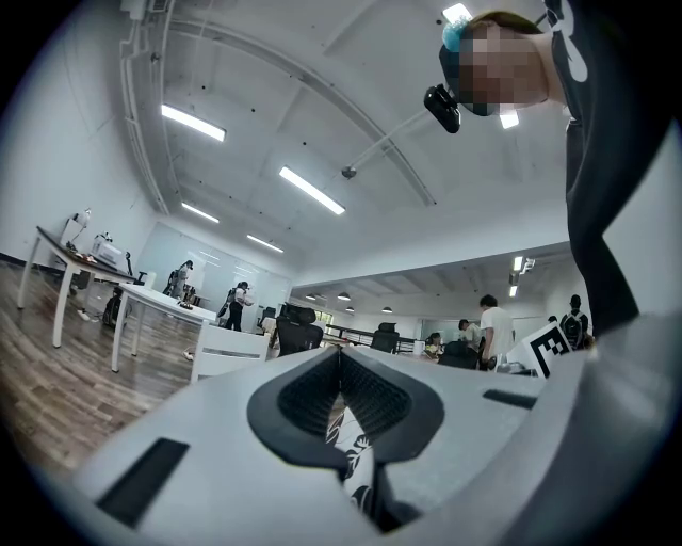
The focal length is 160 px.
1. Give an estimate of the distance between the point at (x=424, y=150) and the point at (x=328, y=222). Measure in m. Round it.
2.97 m
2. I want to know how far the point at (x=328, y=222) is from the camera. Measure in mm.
4380 mm
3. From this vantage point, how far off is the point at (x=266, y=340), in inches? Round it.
31 in
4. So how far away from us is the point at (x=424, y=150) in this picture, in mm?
1879 mm
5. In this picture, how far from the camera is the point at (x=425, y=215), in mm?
2751 mm
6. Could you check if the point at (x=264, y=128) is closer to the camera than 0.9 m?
nope
